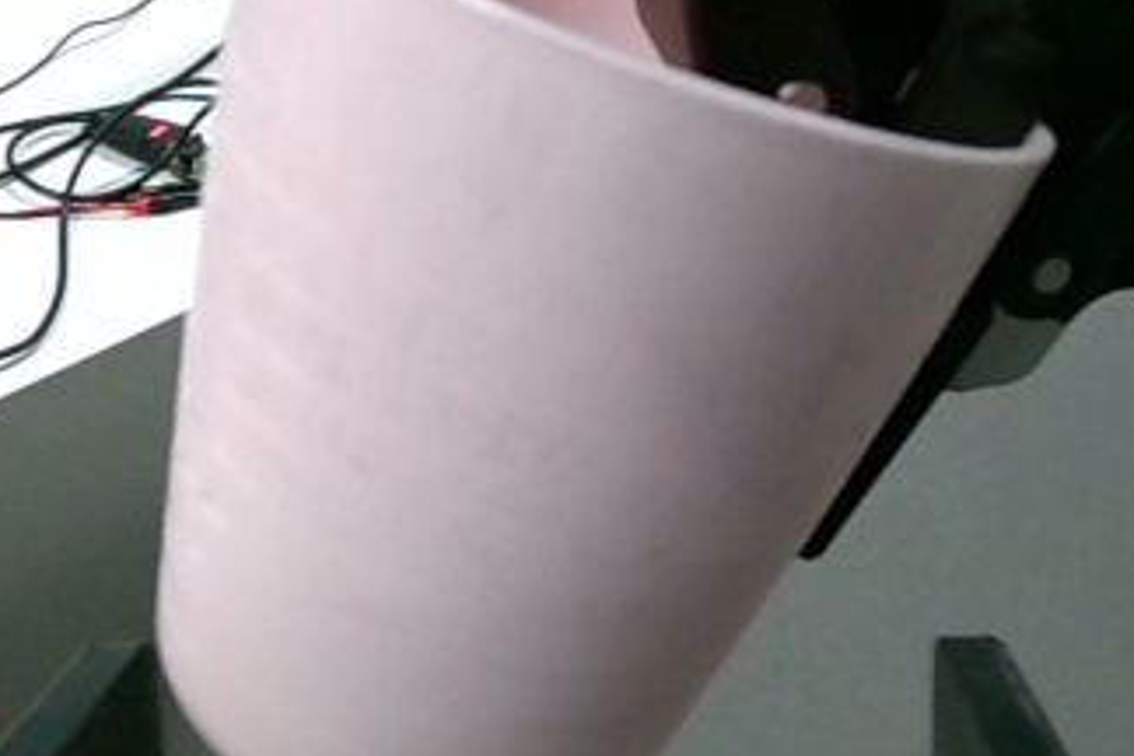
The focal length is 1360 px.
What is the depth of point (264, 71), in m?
0.118
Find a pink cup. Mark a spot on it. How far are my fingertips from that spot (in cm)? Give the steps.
Where the fingertips would meet: at (552, 730), depth ≈ 16.4 cm
Pink cup: at (561, 316), depth ≈ 11.5 cm
Forward = object depth - fingertip depth = 11.5 - 16.4 = -4.9 cm
Right of the fingertips ≈ 0.4 cm
Down from the fingertips ≈ -5.4 cm
Total distance = √(forward² + right² + down²) = √((-4.9)² + 0.4² + (-5.4)²) = 7.3 cm
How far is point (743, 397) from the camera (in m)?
0.121
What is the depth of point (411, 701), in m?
0.137
